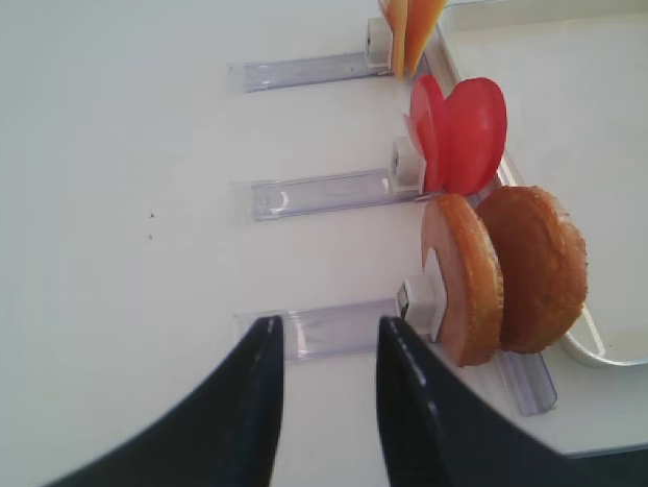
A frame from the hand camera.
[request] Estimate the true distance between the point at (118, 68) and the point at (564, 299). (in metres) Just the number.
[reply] 0.441
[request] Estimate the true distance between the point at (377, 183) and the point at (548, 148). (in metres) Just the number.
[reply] 0.142
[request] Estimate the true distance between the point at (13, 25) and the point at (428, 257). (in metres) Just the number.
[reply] 0.515
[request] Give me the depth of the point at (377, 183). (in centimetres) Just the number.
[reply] 40.2
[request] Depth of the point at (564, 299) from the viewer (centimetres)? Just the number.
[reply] 24.9
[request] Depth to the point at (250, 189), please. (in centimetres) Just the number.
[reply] 40.4
